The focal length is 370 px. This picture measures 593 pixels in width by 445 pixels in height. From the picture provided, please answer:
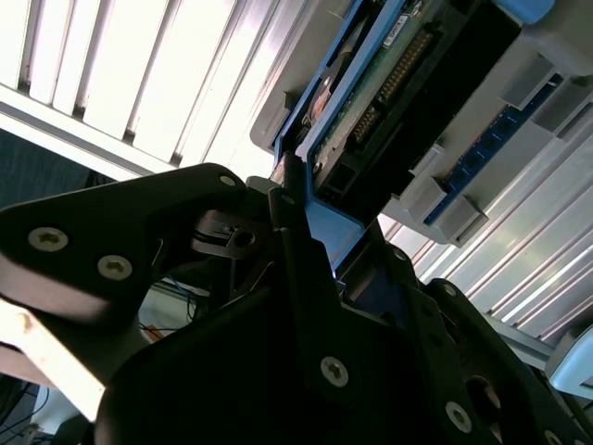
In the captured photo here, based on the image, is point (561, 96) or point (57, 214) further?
point (561, 96)

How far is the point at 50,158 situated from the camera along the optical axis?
1158 mm

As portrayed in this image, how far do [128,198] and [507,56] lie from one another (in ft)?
0.885

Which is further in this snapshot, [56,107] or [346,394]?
[56,107]

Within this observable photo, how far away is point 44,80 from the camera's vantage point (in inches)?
10.53

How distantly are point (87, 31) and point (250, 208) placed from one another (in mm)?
228

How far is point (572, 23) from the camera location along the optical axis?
12.2 cm

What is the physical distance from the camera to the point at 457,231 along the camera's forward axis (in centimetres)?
30.3

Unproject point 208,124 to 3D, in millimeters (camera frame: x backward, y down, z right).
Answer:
(-286, -75, -68)

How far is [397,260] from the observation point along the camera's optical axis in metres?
0.117

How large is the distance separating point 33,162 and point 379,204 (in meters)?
1.365

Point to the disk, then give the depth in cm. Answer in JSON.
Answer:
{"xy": [389, 93], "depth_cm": 11.5}

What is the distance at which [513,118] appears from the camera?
0.258m

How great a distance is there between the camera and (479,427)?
0.066m

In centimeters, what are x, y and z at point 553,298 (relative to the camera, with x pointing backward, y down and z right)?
(-38.4, 8.2, 27.4)

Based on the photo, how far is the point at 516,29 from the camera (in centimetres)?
9.9

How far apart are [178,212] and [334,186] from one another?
58mm

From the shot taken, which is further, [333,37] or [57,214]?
[333,37]
